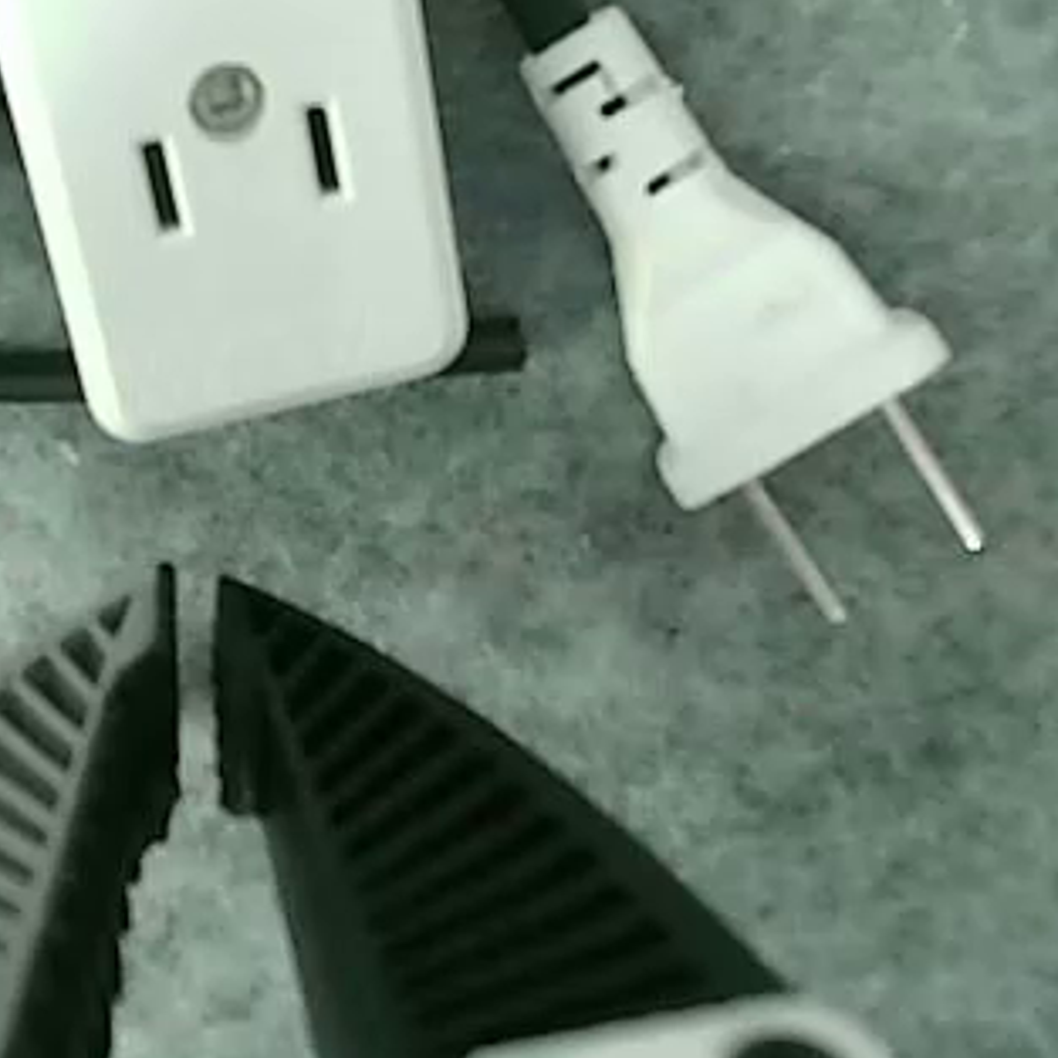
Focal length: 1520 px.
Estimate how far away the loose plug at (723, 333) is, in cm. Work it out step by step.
True span ≈ 1.9 cm
Edges: (650, 407), (822, 235)
Span in the image = √((822 − 650)² + (407 − 235)²) = 243 px
Distance from the camera = focal length × true span ÷ span in the image = 1520 × 1.9 ÷ 243 = 11.9 cm
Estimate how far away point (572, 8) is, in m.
0.12
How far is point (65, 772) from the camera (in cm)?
10.1
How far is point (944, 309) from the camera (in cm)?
13.1
